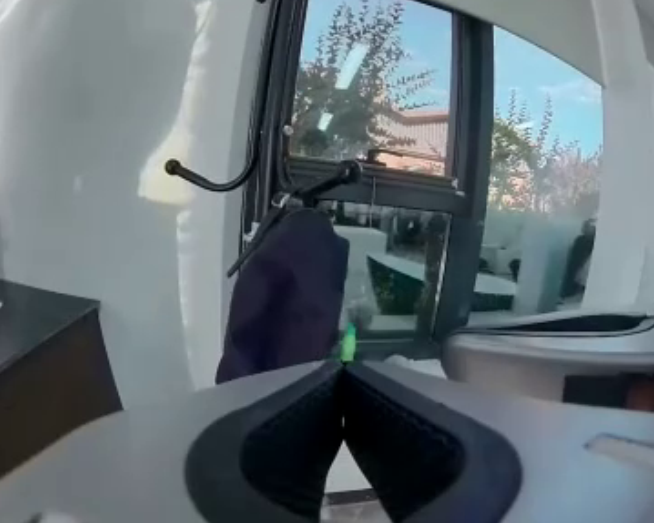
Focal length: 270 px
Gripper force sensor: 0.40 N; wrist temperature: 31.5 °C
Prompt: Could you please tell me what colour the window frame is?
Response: Black or very dark

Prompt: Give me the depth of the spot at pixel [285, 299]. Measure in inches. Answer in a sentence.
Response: It's about 8.9 in away.

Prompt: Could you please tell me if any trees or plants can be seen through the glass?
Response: Yes, they can

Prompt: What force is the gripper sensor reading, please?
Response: 0.40 N

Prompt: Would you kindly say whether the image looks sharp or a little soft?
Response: A little soft and blurry

